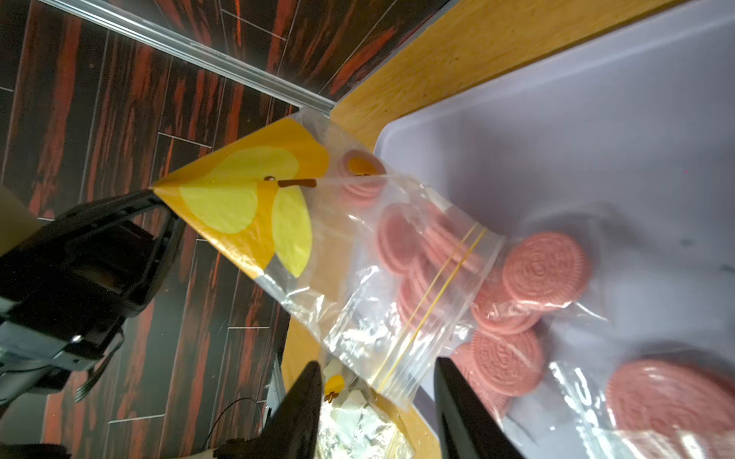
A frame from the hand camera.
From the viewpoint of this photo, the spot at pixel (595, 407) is 13.1 centimetres away.
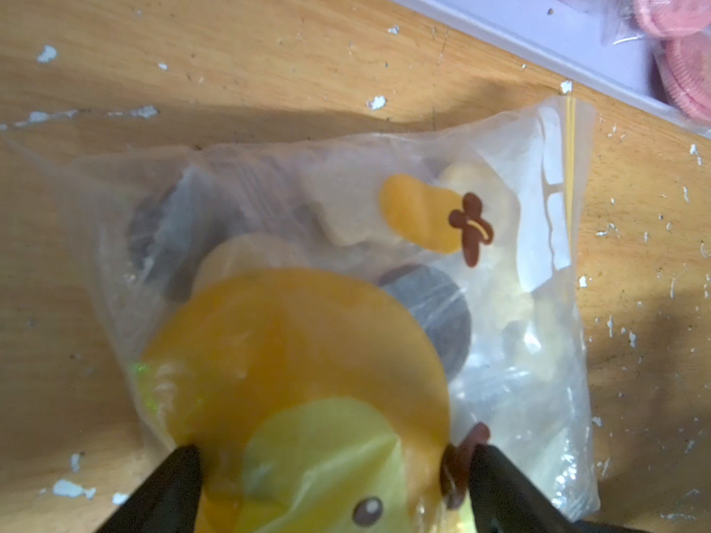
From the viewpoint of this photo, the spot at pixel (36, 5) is 8.5 centimetres away.
